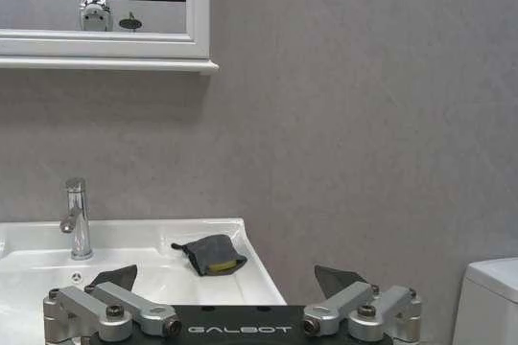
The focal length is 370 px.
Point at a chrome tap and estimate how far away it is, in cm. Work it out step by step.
Pixel: (75, 186)
Edges: (69, 179), (78, 259)
Apparent size = sqrt((78 - 69)^2 + (259 - 179)^2) = 81 px
Actual size: about 19.2 cm
Distance = focal length * actual size / apparent size = 370 * 19.2 / 81 = 87.7 cm
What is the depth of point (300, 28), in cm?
88.9
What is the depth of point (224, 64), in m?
0.890
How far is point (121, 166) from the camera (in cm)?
91.8
